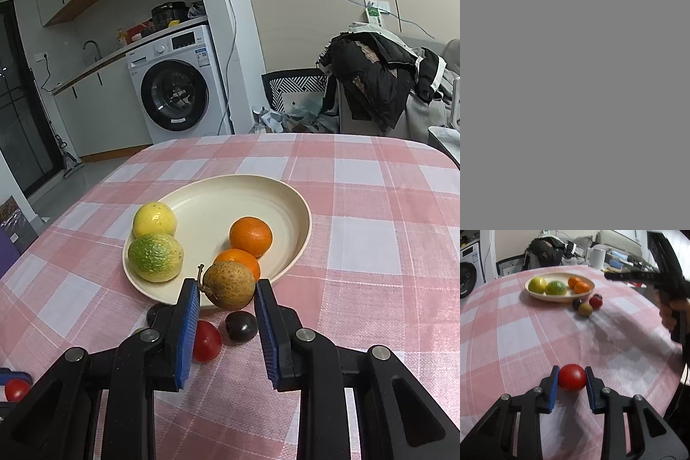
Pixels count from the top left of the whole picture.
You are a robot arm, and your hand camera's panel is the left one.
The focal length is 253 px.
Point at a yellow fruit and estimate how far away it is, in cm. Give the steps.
Pixel: (154, 218)
Edges: (133, 220), (175, 218)
Size in the image = √((175 - 133)² + (220 - 218)²) = 42 px
Actual size ≈ 4.8 cm
Depth = focal length × actual size / size in the image = 253 × 4.8 / 42 = 28.9 cm
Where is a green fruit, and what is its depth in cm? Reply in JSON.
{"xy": [155, 257], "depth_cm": 22.2}
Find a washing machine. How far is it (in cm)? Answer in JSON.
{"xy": [179, 85], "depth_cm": 149.3}
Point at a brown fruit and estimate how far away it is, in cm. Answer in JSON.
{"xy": [229, 285], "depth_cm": 11.9}
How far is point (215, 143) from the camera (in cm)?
54.4
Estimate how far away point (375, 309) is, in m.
0.174
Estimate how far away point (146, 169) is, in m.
0.517
